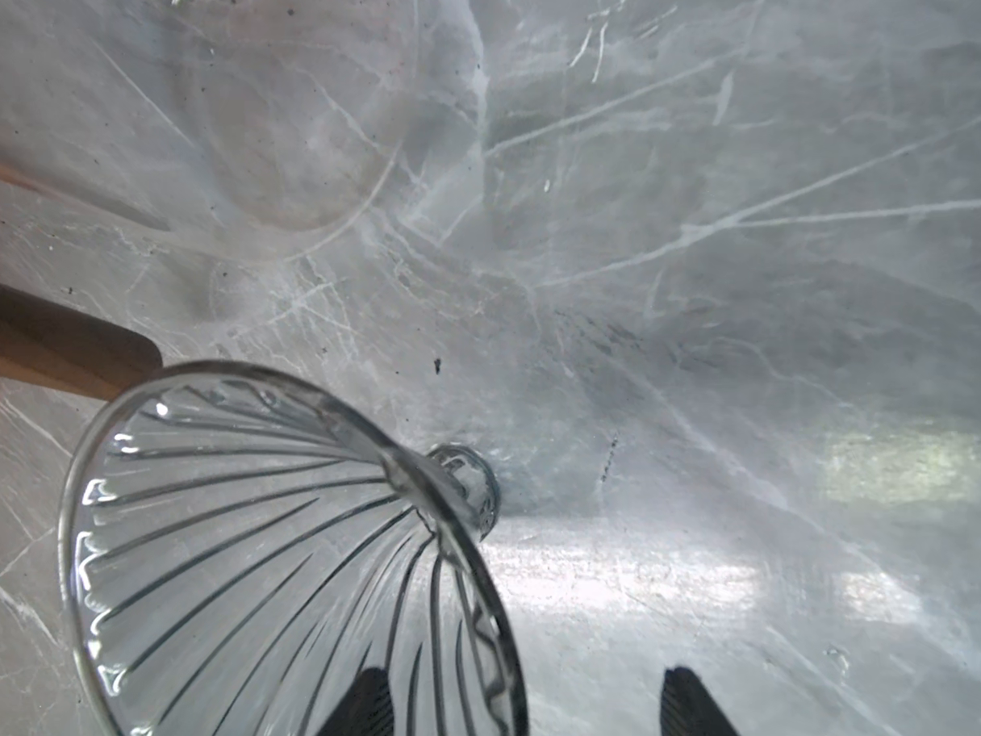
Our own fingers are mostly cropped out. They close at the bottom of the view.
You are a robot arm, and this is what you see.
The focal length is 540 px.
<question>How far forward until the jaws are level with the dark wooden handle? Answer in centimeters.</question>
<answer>Approximately 6.1 cm</answer>
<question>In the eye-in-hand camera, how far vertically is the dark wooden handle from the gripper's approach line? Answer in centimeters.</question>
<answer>3.9 cm up</answer>
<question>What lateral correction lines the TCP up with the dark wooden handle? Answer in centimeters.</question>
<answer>12.3 cm to the left</answer>
